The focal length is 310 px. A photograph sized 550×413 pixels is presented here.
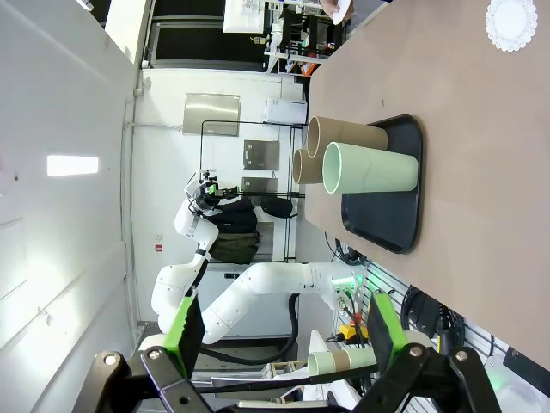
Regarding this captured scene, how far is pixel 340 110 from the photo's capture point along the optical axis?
0.876m

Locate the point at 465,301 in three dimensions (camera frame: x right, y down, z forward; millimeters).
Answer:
(277, 123, 390)

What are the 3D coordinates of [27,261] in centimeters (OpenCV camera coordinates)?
(-180.3, 31.6, 171.5)

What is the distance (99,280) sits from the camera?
300.8cm

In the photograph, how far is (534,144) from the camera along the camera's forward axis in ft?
0.887

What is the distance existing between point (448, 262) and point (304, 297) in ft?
12.570

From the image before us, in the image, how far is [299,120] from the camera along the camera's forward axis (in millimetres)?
4232

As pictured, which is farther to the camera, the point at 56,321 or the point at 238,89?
the point at 238,89

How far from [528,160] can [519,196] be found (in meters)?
0.047

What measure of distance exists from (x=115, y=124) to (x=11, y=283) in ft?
8.334

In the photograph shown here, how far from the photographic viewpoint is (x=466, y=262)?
0.396 m

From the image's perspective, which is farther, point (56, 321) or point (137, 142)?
point (137, 142)

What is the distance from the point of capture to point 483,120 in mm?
353

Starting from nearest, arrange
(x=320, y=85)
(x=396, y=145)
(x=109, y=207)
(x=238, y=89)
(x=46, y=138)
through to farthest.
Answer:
(x=396, y=145), (x=320, y=85), (x=46, y=138), (x=109, y=207), (x=238, y=89)

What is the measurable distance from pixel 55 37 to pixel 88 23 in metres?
0.637

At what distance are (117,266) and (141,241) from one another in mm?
688

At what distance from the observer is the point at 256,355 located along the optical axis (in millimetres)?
5072

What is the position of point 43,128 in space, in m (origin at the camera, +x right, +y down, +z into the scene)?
(-1.833, -0.702, 1.883)

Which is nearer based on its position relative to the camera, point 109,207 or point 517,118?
point 517,118

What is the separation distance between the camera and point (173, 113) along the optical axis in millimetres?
4093

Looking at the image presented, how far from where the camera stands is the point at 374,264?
0.966 metres

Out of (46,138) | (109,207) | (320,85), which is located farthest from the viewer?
(109,207)

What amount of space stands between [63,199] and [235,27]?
7.620 feet
